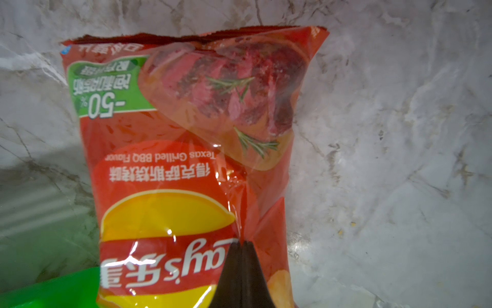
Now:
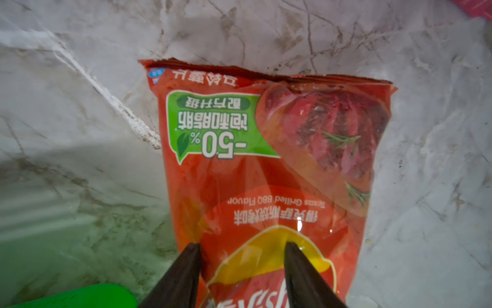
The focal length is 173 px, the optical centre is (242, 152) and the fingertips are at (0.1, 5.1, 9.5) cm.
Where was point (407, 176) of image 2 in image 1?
[391, 149]
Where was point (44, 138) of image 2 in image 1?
[43, 142]
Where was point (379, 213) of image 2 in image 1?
[362, 193]
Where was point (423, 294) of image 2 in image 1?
[431, 284]
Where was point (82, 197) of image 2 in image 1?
[76, 191]
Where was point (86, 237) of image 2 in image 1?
[84, 226]
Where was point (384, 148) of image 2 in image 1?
[358, 120]
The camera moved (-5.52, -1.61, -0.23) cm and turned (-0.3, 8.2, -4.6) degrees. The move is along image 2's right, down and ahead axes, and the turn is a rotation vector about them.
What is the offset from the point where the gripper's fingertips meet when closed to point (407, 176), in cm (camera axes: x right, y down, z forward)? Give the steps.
Match in image 1: (391, 149)
Lens distortion: small
Corrected for the turn = (391, 149) rotated by (0.3, -8.2, 4.6) degrees = (352, 158)
Disparity in x = 352 - 407 = -55 px
Pixels from centre = 352 - 242 = 110 px
Depth = (focal length * move right - pixels from centre * move ahead) / disparity = (173 * (-5.52) - 110 * (-0.23)) / (-55) = (-954.96 - (-25.3)) / (-55) = -929.66 / (-55) = 16.9 cm
Right of the camera ~ 16.2 cm
Down from the camera ~ 2.2 cm
From the fingertips = (right, down, depth) - fingertips = (16.2, 2.2, 16.9) - (0.1, 5.1, 9.5) = (16.1, -2.9, 7.4) cm
Is that point where the fingertips would close? no
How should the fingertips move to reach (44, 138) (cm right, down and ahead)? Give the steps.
Match in image 1: (43, 142)
Lens distortion: small
Corrected for the turn = (43, 142) rotated by (0.3, -8.2, 4.6) degrees = (-25, 118)
Disparity in x = -25 - 44 = -69 px
Pixels from centre = -25 - 242 = -267 px
Depth = (focal length * move right - pixels from centre * move ahead) / disparity = (173 * (-5.52) - (-267) * (-0.23)) / (-69) = (-954.96 - 61.41) / (-69) = -1016.37 / (-69) = 14.7 cm
Right of the camera = (x - centre x) * depth / focal length = (44 - 242) * 14.7 / 173 = -16.8 cm
Down from the camera = (y - centre y) * depth / focal length = (138 - 152) * 14.7 / 173 = -1.2 cm
From the fingertips = (right, down, depth) - fingertips = (-16.8, -1.2, 14.7) - (0.1, 5.1, 9.5) = (-16.9, -6.3, 5.2) cm
Is that point where the fingertips would close? no
